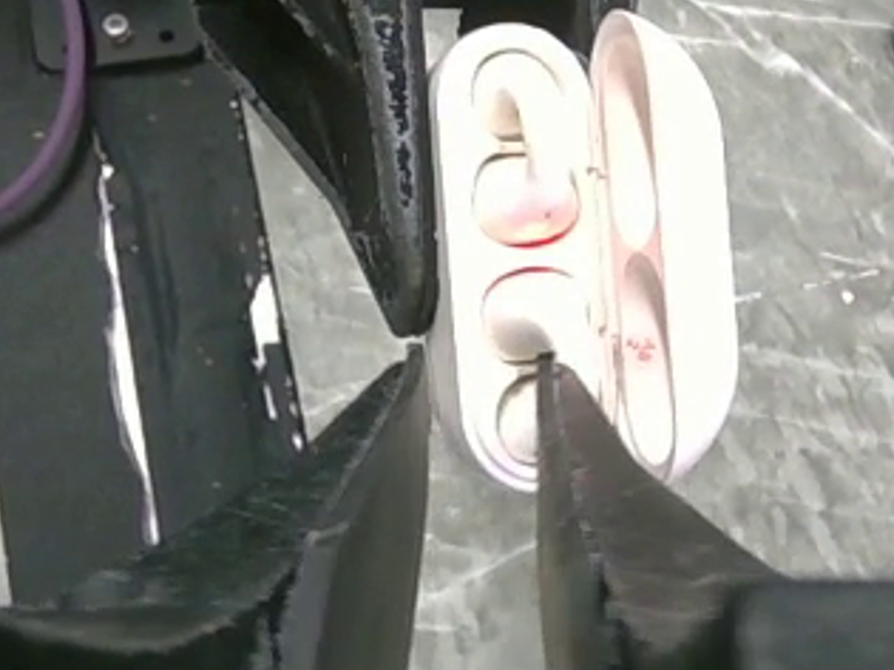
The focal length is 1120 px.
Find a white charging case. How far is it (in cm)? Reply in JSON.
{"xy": [645, 248], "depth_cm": 15.1}
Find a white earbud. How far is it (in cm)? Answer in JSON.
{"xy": [526, 197], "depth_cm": 15.8}
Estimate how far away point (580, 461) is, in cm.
12.0
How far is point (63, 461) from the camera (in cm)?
43.3
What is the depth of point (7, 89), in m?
0.47
